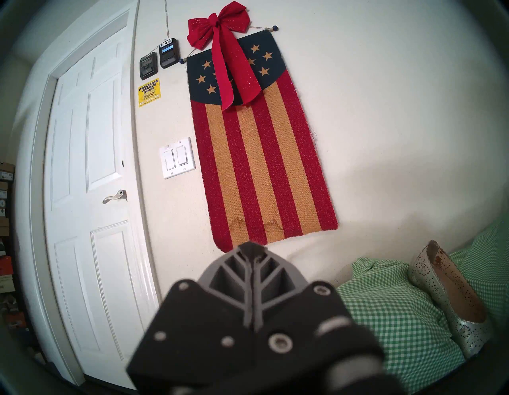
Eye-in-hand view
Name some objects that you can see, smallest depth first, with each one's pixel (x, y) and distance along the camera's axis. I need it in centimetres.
striped flag banner: [264, 182], 55.7 cm
white light switch: [177, 158], 62.5 cm
red bow: [234, 16], 64.7 cm
silver door handle: [121, 194], 68.4 cm
black garage door control: [148, 66], 69.2 cm
yellow sticker: [149, 92], 69.3 cm
white door: [96, 278], 74.0 cm

